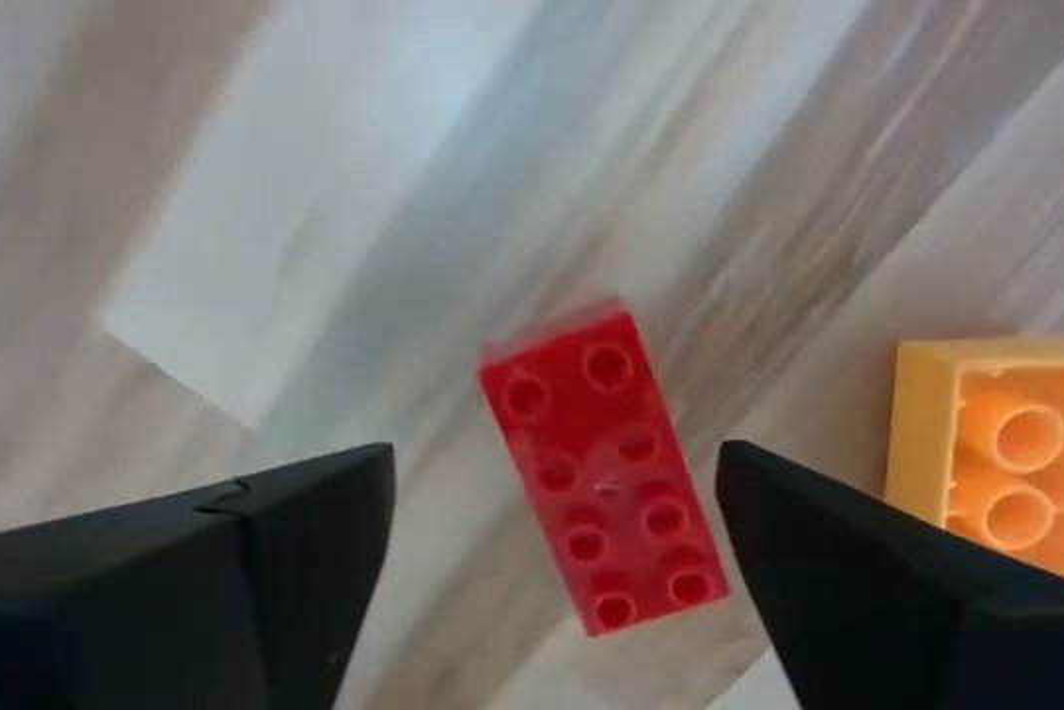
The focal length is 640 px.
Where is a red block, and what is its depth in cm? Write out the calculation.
Pixel: (574, 395)
Edges: (549, 331), (654, 618)
Size in the image = sqrt((654 - 549)^2 + (618 - 331)^2) = 306 px
Actual size: about 6.1 cm
Distance from the camera = focal length * actual size / size in the image = 640 * 6.1 / 306 = 12.8 cm
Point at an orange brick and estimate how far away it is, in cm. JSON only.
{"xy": [1007, 411], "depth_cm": 11.2}
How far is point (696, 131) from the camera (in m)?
0.125
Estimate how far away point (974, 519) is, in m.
0.118
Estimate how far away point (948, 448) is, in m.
0.116
